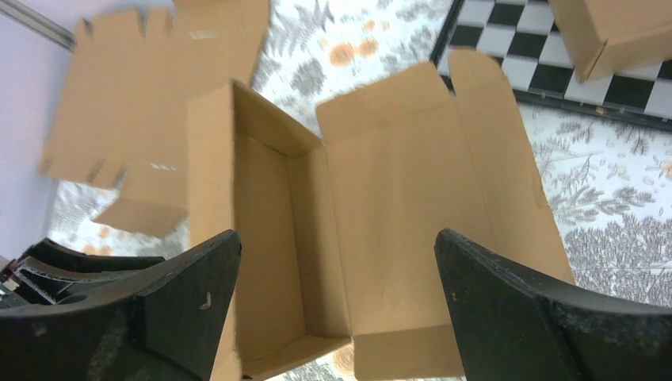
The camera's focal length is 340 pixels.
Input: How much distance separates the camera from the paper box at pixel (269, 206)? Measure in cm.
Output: The depth is 42.4 cm.
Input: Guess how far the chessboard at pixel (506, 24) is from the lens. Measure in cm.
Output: About 40.5 cm from the camera.
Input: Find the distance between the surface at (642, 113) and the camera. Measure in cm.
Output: I'd estimate 33.7 cm.
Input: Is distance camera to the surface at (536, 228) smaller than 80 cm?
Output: yes
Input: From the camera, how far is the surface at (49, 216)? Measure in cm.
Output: I'd say 66.7 cm.
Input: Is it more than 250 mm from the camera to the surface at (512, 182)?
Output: yes
